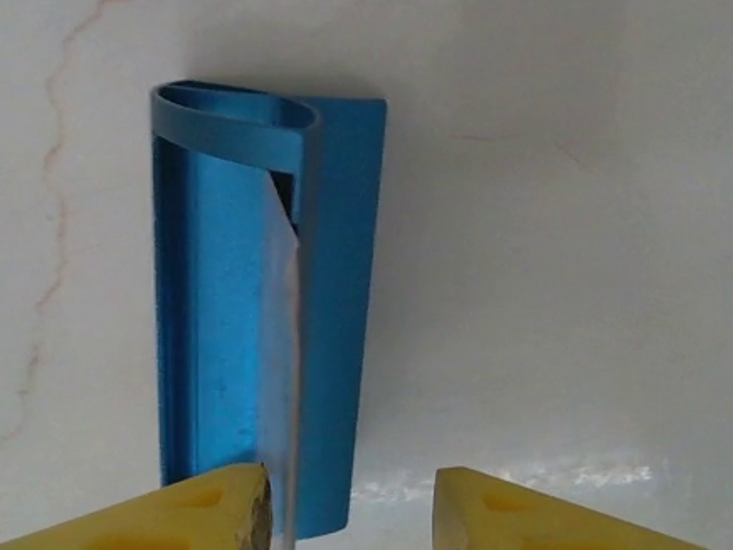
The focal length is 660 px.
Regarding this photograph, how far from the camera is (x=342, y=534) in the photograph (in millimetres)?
168

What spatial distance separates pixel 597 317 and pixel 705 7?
0.06 m

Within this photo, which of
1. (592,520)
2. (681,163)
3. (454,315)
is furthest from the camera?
(454,315)

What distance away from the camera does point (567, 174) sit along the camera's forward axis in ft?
0.42

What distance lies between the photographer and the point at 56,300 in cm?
16.5

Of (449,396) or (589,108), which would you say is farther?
(449,396)

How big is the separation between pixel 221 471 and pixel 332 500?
0.241ft

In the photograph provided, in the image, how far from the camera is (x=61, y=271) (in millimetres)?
161

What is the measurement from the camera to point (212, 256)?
0.13 metres

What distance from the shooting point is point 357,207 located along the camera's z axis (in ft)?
0.43

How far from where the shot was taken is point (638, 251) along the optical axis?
0.422 feet

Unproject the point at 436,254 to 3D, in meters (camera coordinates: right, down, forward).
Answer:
(0.014, -0.004, 0.138)

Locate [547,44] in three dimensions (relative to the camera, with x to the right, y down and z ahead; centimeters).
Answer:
(3.3, -4.2, 12.0)

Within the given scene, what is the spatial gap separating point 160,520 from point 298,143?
0.05 metres

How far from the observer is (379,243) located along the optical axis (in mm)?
140

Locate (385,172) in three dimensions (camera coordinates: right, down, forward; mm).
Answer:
(4, -21, 134)

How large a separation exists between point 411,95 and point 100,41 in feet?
0.23

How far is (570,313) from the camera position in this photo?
136 mm

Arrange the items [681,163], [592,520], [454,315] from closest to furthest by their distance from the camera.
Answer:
[592,520]
[681,163]
[454,315]

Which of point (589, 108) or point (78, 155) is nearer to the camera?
point (589, 108)

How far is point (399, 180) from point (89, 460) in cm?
11.8

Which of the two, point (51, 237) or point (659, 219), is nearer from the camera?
point (659, 219)

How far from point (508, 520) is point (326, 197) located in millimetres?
71
